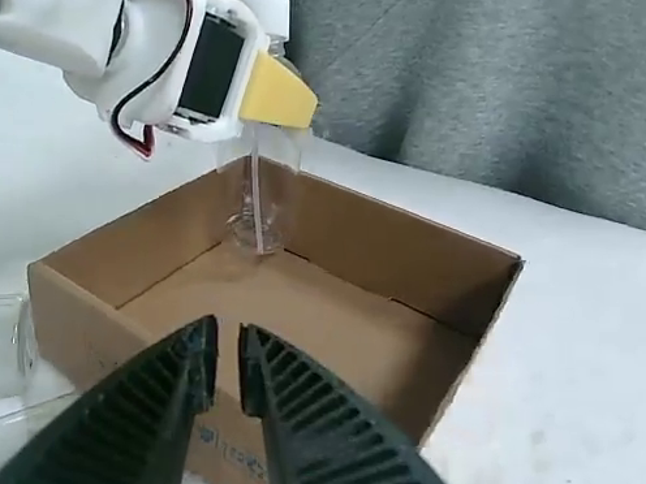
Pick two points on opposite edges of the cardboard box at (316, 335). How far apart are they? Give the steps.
Real size ~ 16.5 cm
Opposite edges: (142, 207), (434, 423)
Size in the image = sqrt((434 - 142)**2 + (423 - 207)**2) = 363 px
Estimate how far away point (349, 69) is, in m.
0.446
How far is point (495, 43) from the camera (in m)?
0.385
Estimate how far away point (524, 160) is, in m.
0.418
